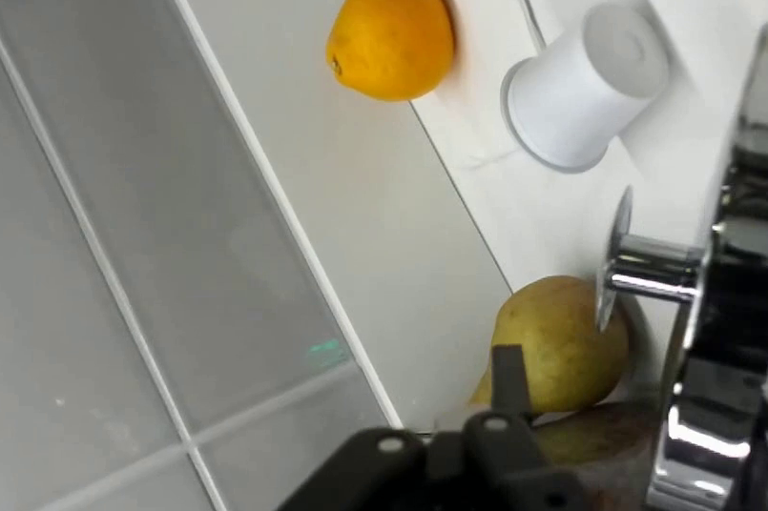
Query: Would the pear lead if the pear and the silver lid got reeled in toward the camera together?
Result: no
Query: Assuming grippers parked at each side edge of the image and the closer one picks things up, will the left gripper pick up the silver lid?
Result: no
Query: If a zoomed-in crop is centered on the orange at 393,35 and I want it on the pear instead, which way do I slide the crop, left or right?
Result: right
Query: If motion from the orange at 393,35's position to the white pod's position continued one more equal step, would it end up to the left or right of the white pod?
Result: right
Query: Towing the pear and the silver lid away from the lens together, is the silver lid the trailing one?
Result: yes
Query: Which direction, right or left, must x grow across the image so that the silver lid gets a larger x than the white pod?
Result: right
